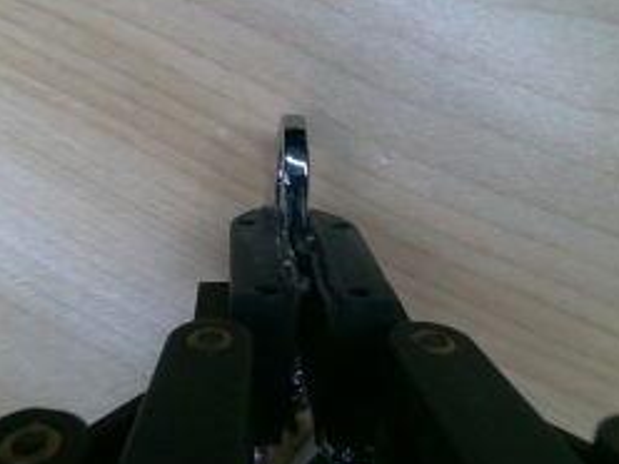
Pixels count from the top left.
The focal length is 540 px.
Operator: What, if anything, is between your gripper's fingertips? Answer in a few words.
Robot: A shiny, rounded metallic object.
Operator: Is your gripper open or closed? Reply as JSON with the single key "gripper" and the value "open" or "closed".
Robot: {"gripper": "closed"}
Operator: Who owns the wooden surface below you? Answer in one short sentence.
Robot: I can't tell from the photo who owns it.
Operator: Camera-to-pixel (x=380, y=258) range, in millimeters? Roughly is fine.
Robot: 112
Operator: How far is the spot near (x=293, y=155) to pixel (x=46, y=400), in millimeters? Roughly is fine.
Robot: 74
Operator: What's the z-distance of the spot near (x=293, y=155) from the camera, in millimeters? Roughly is fine.
Robot: 86
Operator: How far is pixel (x=8, y=270) away from pixel (x=380, y=258), in millimeters? Roughly is fine.
Robot: 76
